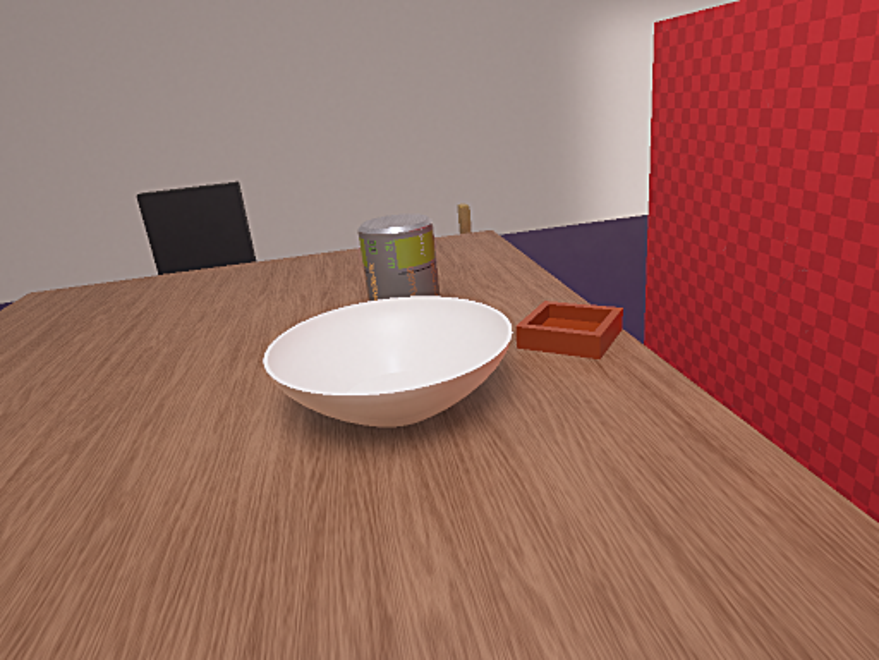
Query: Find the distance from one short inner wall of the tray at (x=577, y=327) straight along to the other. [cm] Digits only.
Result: 6.2
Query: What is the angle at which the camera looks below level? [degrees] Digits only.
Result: 21
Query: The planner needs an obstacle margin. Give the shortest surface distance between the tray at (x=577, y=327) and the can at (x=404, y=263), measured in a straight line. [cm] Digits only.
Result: 9.6
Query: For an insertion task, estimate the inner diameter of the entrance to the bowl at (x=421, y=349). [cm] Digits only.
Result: 17.9
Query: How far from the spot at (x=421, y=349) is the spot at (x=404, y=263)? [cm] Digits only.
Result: 9.6
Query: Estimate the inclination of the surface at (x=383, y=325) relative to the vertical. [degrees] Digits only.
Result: 40
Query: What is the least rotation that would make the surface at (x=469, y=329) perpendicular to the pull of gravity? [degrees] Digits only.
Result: 51
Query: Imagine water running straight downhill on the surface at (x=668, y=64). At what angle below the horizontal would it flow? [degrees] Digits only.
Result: 90
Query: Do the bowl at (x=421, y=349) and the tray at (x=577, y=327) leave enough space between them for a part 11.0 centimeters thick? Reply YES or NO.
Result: NO
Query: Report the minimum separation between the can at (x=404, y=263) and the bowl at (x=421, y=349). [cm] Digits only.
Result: 4.0
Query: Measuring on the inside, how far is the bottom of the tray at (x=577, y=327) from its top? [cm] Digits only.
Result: 1.4
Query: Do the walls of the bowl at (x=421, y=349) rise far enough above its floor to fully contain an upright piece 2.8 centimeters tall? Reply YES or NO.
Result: YES
